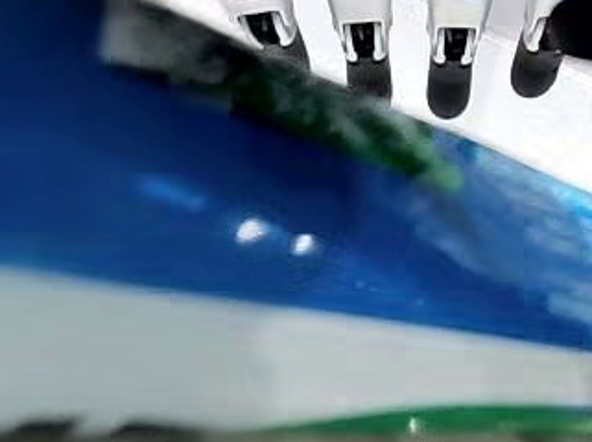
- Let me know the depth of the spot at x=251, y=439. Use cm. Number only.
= 10.0
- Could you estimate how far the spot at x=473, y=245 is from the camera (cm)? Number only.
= 11.0
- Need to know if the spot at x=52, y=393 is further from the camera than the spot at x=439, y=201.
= No.
